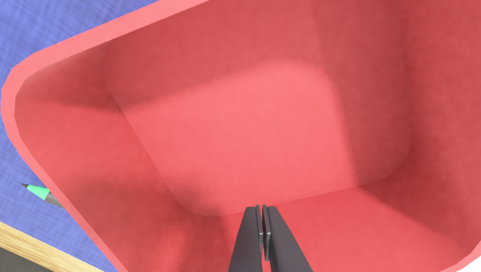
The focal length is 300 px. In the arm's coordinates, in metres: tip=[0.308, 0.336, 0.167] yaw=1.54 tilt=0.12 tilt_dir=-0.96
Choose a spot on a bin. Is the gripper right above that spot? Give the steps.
Bin: pixel (264, 131)
Spot straight below the gripper: (261, 118)
Gap right in the picture ≈ 0.002 m
Gap up in the picture ≈ -0.009 m
Picture right, in the arm's axes = (cos(yaw), sin(yaw)) = (cos(1.54), sin(1.54)) = (0.031, 1.000)
Picture up, in the arm's axes = (-sin(yaw), cos(yaw)) = (-1.000, 0.031)
Move = gap right × picture right + gap up × picture up = 0.002 × (0.031, 1.000) + (-0.009) × (-1.000, 0.031) = (0.009, 0.002) m
New position = tip + move = (0.308, 0.336) + (0.009, 0.002) = (0.317, 0.338) m
Distance to move = √(0.009² + 0.002²) = 0.009 m
Lined up (within 0.02 m)? 0.009 < 0.02, so yes
